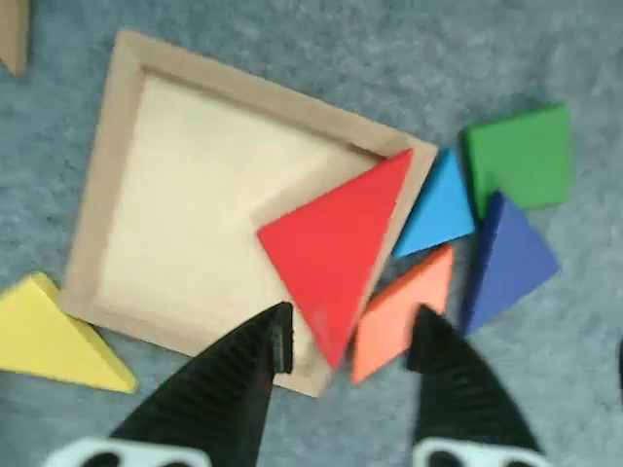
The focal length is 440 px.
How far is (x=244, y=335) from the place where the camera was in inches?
4.25

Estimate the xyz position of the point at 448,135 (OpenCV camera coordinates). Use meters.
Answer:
(0.048, -0.038, 0.168)

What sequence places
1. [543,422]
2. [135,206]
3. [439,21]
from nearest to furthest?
[439,21] → [135,206] → [543,422]

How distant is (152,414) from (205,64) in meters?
0.122

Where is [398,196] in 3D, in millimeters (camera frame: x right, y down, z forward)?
(29, -14, 167)

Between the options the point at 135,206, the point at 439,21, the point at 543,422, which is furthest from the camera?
the point at 543,422

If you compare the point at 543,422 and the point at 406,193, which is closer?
the point at 406,193

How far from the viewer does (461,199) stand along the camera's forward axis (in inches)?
6.63

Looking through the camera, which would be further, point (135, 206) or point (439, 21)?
point (135, 206)

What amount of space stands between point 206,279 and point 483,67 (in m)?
0.137

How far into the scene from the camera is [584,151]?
169mm

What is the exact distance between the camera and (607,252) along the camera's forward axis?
18.2 cm

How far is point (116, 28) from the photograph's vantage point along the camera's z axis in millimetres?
160

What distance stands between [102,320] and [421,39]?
0.170 meters

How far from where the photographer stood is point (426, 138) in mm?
169

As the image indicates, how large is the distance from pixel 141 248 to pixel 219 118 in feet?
0.212

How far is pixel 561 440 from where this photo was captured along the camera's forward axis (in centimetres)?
21.2

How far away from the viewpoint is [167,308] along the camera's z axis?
0.629ft

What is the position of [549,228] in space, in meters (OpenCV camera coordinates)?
(0.092, -0.002, 0.179)

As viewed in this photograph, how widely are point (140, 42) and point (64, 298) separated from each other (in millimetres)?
108

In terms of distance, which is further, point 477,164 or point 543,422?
point 543,422

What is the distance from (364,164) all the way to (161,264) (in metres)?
0.095

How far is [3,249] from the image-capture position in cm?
18.8
